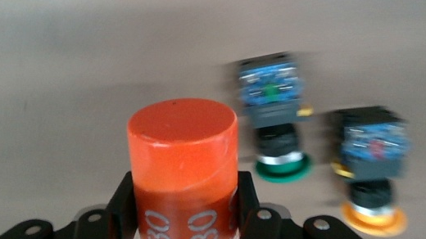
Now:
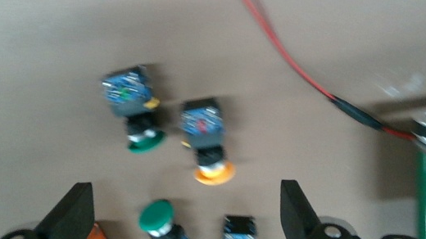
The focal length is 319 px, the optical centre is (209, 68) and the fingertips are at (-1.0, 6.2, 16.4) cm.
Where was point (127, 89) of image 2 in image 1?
[276, 87]
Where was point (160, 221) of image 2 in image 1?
out of view
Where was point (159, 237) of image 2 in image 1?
out of view
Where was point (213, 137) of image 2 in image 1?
[390, 165]
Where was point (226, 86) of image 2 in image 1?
[399, 93]
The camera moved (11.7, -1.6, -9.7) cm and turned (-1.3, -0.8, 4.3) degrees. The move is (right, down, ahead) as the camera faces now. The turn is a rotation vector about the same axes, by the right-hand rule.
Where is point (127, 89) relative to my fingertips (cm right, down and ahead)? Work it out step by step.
Same point in image 1: (276, 87)
Lens distortion: small
With the camera's turn undone = (276, 87) rotated by (1.3, 0.8, -4.3) degrees = (282, 75)
Parallax in x = 282 - 127 = 155 px
Pixels from centre = 282 - 209 = 73 px
Depth = (focal length × move right - pixels from centre × move ahead) / parallax = (319 × 11.7 - 73 × (-9.7)) / 155 = (3732.3 - (-708.1)) / 155 = 4440.4 / 155 = 28.6 cm
Right of the camera = (x - centre x) × depth / focal length = (127 - 209) × 28.6 / 319 = -7.4 cm
Down from the camera = (y - centre y) × depth / focal length = (89 - 68) × 28.6 / 319 = 1.9 cm
From the fingertips = (right, down, depth) - fingertips = (-7.4, 1.9, 28.6) - (-1.0, 6.2, 16.4) = (-6.4, -4.3, 12.2) cm
Between the fingers? no
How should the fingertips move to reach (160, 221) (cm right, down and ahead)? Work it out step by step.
Same point in image 1: out of view, so can't triangulate
Depth ≈ 32.6 cm
Right of the camera ≈ -5.0 cm
Down from the camera ≈ 15.8 cm
From the fingertips = (right, down, depth) - fingertips = (-5.0, 15.8, 32.6) - (-1.0, 6.2, 16.4) = (-4.0, 9.6, 16.2) cm
Between the fingers? no
